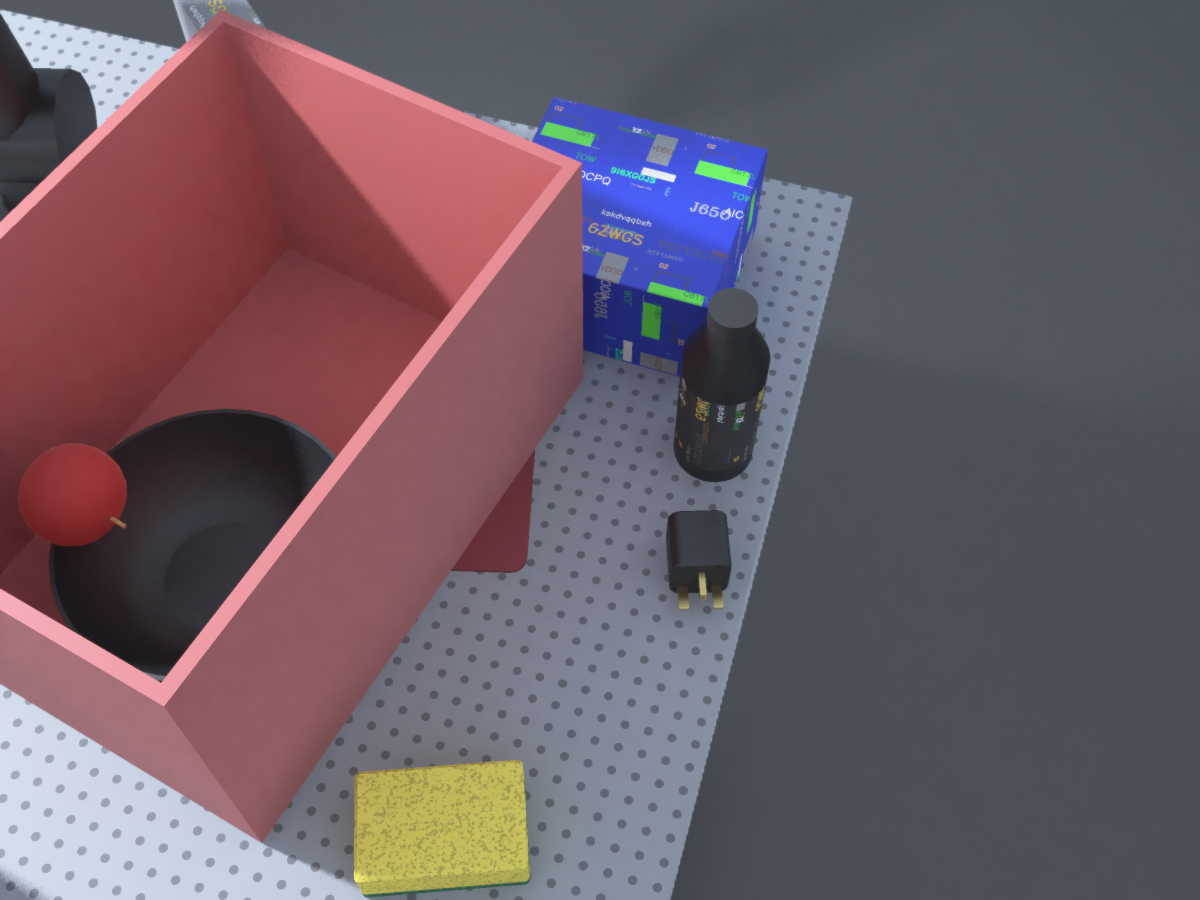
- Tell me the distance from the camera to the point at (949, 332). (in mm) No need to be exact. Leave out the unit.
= 1849
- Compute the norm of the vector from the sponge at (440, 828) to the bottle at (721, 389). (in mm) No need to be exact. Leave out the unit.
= 308
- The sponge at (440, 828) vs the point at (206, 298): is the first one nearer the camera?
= yes
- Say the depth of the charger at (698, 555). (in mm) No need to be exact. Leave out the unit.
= 869
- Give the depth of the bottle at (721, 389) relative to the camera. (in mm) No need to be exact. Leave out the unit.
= 851
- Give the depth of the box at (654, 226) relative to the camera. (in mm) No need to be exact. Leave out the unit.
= 946
